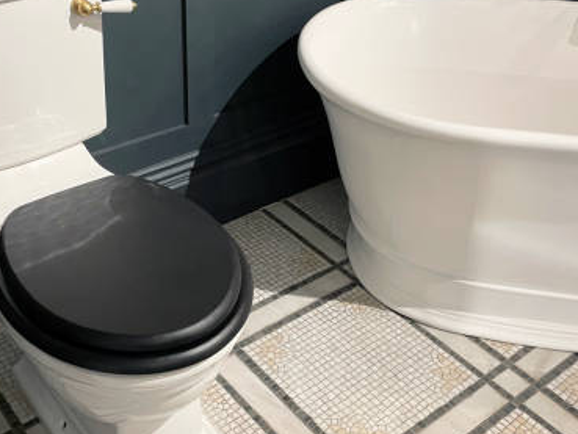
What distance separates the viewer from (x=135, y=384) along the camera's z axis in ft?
3.76

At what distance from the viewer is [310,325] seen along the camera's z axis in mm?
1793

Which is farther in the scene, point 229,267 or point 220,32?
point 220,32

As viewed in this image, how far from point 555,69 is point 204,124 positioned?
3.08 ft

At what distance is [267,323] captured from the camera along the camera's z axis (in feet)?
5.89

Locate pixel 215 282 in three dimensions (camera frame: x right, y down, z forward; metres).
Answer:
(-0.12, 0.10, 1.21)

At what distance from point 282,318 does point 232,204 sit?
1.41 feet

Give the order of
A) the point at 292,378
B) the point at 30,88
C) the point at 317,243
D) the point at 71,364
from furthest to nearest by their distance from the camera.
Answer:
the point at 317,243 → the point at 292,378 → the point at 30,88 → the point at 71,364

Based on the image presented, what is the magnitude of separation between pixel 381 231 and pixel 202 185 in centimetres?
50

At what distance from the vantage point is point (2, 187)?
4.58 ft

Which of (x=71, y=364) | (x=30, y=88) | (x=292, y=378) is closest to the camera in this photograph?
(x=71, y=364)

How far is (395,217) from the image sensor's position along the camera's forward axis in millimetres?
1716

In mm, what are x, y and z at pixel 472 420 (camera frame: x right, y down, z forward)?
(375, 417, 1594)

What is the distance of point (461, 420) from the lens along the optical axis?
1593 mm

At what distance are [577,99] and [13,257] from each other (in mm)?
1533

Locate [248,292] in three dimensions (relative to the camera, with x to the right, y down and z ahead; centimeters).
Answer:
(-7, 12, 127)

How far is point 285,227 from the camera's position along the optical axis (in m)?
2.10

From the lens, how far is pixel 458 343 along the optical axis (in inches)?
69.8

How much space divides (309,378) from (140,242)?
58cm

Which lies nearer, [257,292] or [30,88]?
[30,88]

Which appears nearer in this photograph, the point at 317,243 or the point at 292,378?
the point at 292,378

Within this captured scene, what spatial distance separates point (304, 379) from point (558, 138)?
28.0 inches

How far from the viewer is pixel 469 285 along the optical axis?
1742 mm
